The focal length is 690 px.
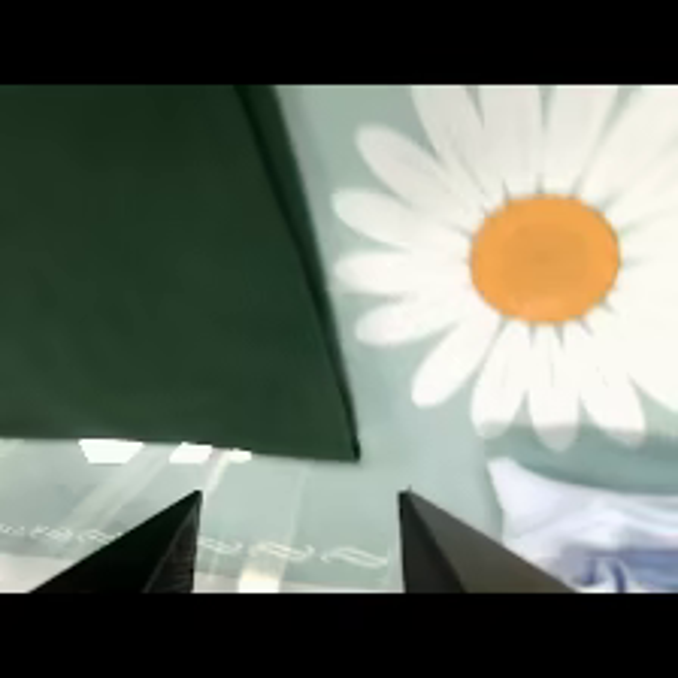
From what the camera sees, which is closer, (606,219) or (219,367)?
(606,219)

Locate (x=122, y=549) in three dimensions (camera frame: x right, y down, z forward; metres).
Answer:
(-0.037, 0.037, 0.150)

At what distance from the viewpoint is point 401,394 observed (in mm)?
226

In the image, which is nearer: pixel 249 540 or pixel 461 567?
pixel 461 567

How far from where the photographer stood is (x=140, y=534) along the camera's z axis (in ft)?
0.524

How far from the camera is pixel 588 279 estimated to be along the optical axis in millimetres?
183

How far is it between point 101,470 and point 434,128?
0.690 feet

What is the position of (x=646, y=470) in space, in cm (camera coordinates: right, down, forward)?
(10.3, 2.7, 20.3)

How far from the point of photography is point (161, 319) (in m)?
0.249

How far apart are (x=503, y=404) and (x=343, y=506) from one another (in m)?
0.080

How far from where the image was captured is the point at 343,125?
190 mm

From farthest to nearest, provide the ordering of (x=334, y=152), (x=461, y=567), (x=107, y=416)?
(x=107, y=416) → (x=334, y=152) → (x=461, y=567)

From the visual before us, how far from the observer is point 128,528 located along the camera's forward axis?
1.084 ft

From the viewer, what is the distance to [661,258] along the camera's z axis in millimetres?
174

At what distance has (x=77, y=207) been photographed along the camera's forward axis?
0.238 m

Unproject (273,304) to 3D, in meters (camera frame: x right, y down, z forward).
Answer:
(-0.006, -0.024, 0.226)

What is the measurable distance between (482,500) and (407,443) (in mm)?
32

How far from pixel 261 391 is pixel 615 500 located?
118 mm

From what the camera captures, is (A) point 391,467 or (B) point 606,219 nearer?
(B) point 606,219

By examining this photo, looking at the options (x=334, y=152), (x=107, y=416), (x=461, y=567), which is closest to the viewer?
(x=461, y=567)

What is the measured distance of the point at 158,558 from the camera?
0.151 m

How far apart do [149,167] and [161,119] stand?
0.053 feet

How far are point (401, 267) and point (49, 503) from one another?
22.7cm
